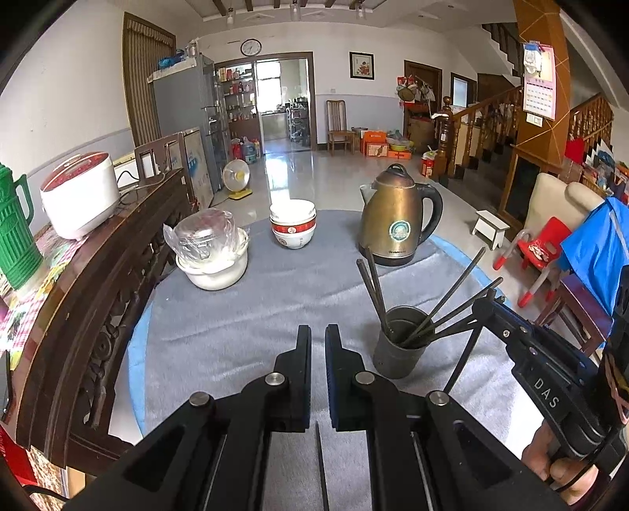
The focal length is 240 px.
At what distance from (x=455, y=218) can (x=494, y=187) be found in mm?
829

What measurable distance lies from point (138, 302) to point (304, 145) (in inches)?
183.93

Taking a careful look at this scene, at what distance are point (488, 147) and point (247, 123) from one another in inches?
156.96

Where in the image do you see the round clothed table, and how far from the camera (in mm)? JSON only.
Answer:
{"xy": [244, 315], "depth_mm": 477}

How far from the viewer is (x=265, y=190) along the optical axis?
2.69 meters

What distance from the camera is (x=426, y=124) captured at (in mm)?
3643

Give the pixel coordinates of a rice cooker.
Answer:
(79, 197)

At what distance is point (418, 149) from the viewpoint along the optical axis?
3.96 meters

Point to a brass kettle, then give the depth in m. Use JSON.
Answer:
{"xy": [395, 220], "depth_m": 0.511}

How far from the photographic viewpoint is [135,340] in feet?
1.33

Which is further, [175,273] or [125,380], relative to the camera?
[175,273]

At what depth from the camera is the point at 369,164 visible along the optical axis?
3.49 metres

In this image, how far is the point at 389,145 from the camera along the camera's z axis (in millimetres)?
3711

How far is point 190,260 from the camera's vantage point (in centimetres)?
46.9

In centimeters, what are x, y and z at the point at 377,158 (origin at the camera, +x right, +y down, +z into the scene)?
(110.6, -193.4, 377.0)

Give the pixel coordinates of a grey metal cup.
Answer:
(400, 342)

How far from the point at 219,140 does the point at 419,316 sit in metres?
3.35

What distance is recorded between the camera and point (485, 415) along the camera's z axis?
0.27 meters

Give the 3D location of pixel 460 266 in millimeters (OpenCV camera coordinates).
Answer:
(382, -8, 547)

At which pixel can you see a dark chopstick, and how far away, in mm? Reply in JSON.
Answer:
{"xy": [320, 460], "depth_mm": 258}

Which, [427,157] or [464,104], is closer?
[427,157]

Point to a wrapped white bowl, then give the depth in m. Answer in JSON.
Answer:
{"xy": [212, 252], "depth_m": 0.464}

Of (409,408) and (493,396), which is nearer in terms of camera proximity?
(409,408)
